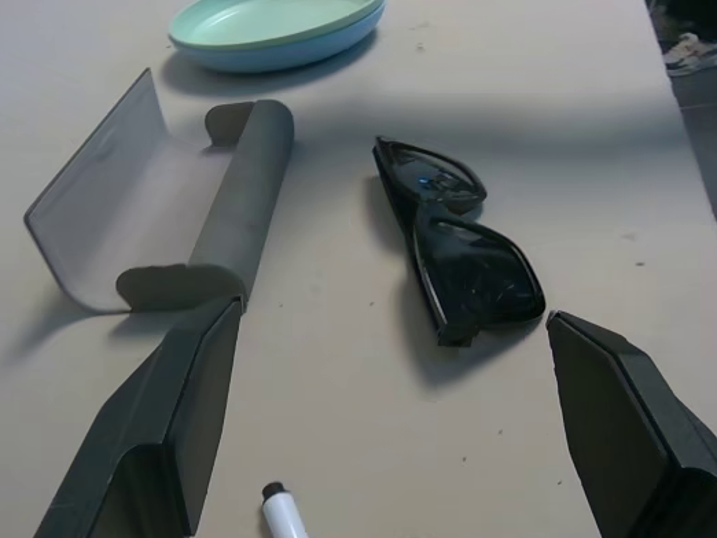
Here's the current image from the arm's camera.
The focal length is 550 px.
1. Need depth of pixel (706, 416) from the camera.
Roughly 17.5 cm.
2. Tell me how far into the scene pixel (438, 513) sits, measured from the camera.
Roughly 16.1 cm.
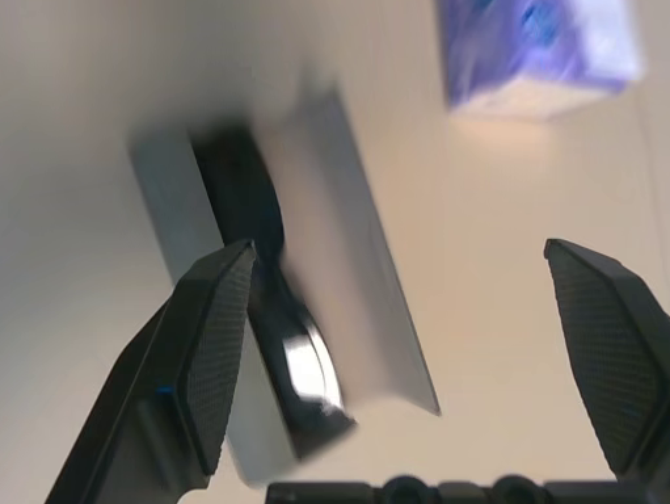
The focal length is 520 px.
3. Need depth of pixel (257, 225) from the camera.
Roughly 23.8 cm.
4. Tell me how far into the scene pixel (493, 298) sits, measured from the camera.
Roughly 29.9 cm.
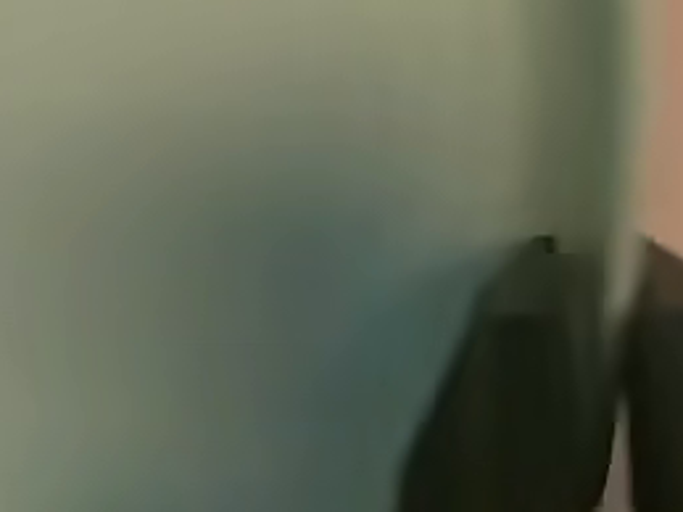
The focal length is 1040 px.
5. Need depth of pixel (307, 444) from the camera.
Roughly 14.3 cm.
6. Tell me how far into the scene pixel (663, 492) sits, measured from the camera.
Roughly 8.1 cm.
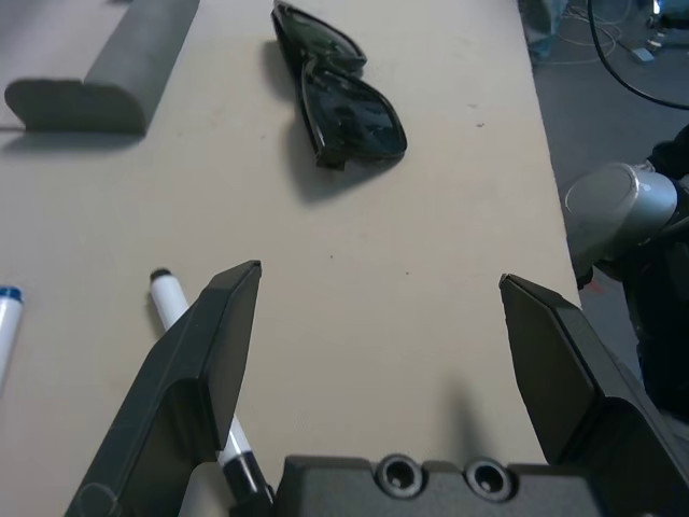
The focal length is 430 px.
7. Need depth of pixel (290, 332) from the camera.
Roughly 14.3 cm.
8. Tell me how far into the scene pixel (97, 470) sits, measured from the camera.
Roughly 6.2 cm.
